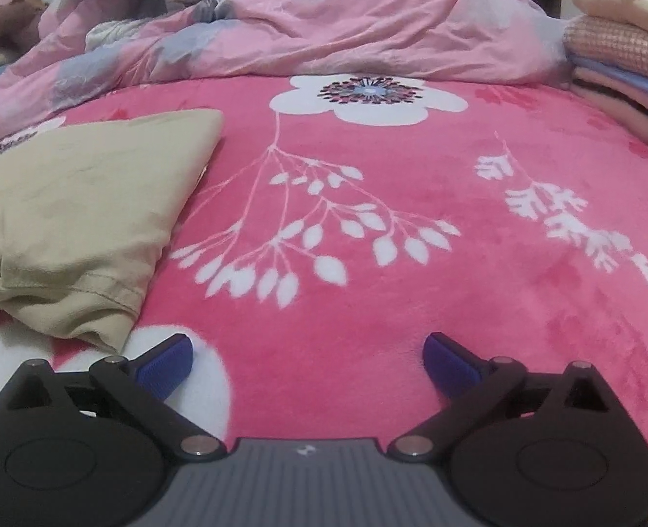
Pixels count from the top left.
Depth to the spot at pixel (426, 37), please.
A: 173.3 centimetres
B: 72.8 centimetres
C: 47.2 centimetres
D: 112.3 centimetres
-> C
distance from camera to the spot at pixel (124, 167)?
A: 22.4 centimetres
B: 34.7 centimetres
C: 53.9 centimetres
D: 14.4 centimetres
-> A
Depth-wise, the spot at pixel (556, 357) or the spot at pixel (77, 235): which comes first?
A: the spot at pixel (556, 357)
B: the spot at pixel (77, 235)
-> A
How much distance separates the camera from the spot at pixel (256, 422)?
A: 5.3 centimetres
B: 3.5 centimetres
C: 8.0 centimetres
D: 12.2 centimetres
-> D
